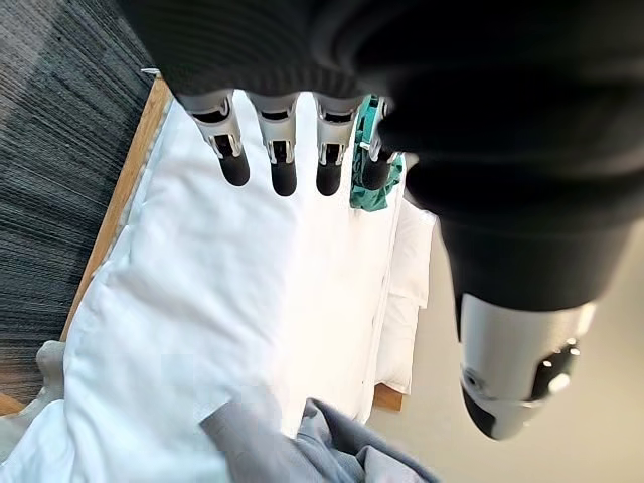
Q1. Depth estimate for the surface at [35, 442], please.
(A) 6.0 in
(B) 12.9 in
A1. B

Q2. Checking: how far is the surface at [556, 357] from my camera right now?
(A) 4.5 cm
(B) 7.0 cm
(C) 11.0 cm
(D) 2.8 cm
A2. B

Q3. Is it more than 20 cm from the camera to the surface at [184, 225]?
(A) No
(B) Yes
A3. B

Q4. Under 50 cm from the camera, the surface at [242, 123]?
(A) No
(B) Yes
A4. B

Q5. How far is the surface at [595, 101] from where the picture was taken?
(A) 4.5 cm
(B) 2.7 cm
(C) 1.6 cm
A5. A

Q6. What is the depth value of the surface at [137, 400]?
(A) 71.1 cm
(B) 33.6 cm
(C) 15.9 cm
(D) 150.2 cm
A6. B

